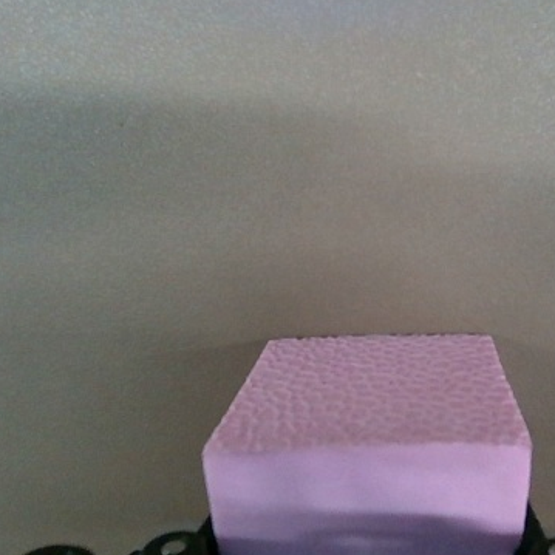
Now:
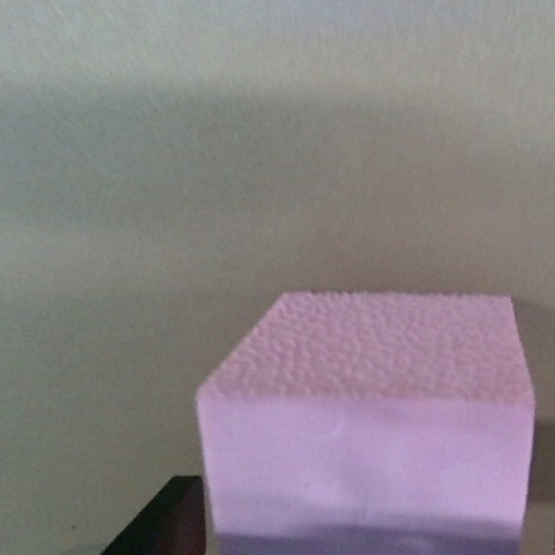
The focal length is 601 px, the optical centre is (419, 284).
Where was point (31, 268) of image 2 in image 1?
[17, 433]
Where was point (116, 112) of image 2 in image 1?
[113, 297]
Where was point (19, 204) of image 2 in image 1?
[8, 376]
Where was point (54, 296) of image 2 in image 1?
[39, 458]
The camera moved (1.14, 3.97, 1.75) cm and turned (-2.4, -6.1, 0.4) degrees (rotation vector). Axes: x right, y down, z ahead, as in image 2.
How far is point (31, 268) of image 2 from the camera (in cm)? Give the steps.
Same point in image 1: (17, 433)
Lens distortion: small
With the camera's turn undone = (17, 433) rotated by (2.4, 6.1, -0.4) degrees = (108, 401)
Parallax in y = 401 − 268 = 133 px
Pixels from centre = 401 − 284 = 117 px
Depth = (focal length × move down − pixels from centre × move ahead) ÷ parallax = (601 × 3.97 − 117 × 1.75) ÷ 133 = (2385.97 − 204.75) ÷ 133 = 2181.22 ÷ 133 = 16.4 cm
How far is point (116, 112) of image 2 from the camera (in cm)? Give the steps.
Same point in image 1: (113, 297)
Lens distortion: small
With the camera's turn undone = (113, 297) rotated by (2.4, 6.1, -0.4) degrees = (190, 274)
Parallax in y = 274 − 112 = 162 px
Pixels from centre = 274 − 284 = -10 px
Depth = (focal length × move down − pixels from centre × move ahead) ÷ parallax = (601 × 3.97 − (-10) × 1.75) ÷ 162 = (2385.97 − (-17.5)) ÷ 162 = 2403.47 ÷ 162 = 14.8 cm
